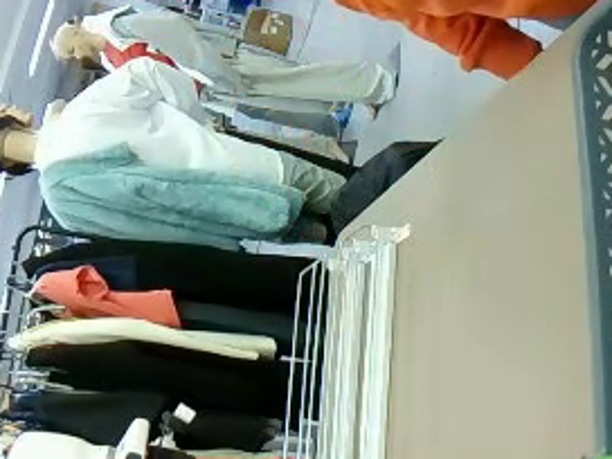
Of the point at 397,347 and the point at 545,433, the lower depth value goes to the point at 545,433.
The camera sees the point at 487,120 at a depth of 90 centimetres.
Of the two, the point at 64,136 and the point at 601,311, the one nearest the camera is the point at 601,311.
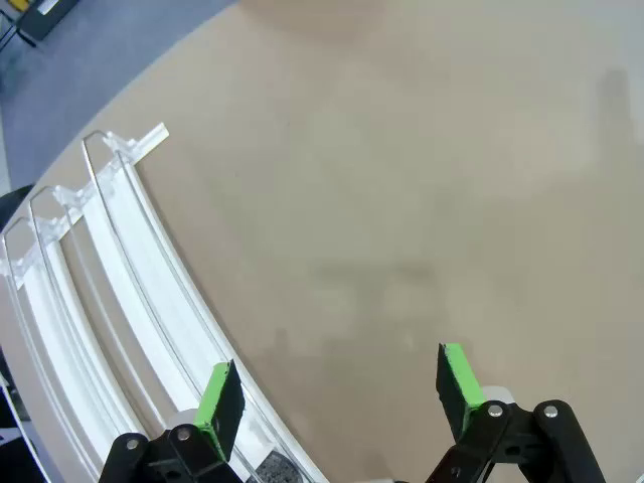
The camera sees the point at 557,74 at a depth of 24 centimetres.
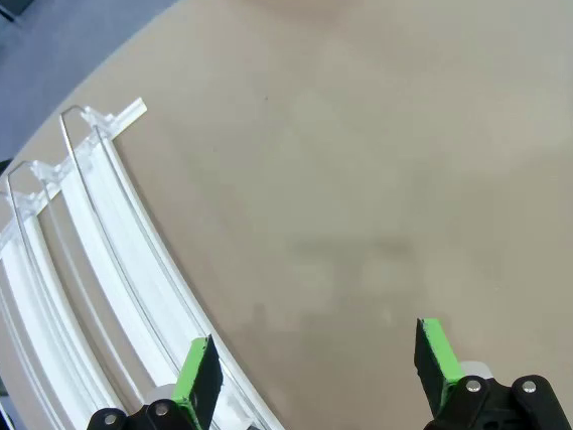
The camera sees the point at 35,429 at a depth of 27 centimetres.
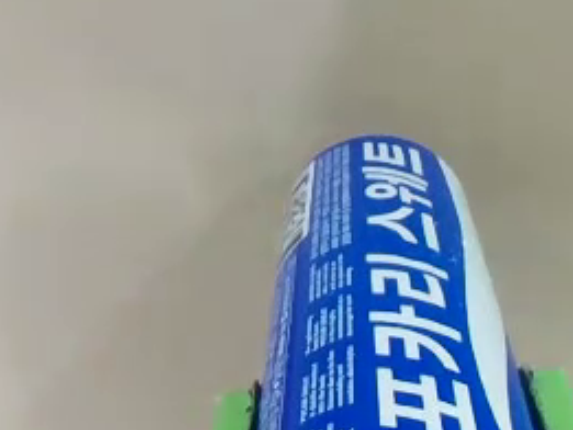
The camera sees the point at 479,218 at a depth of 25 centimetres.
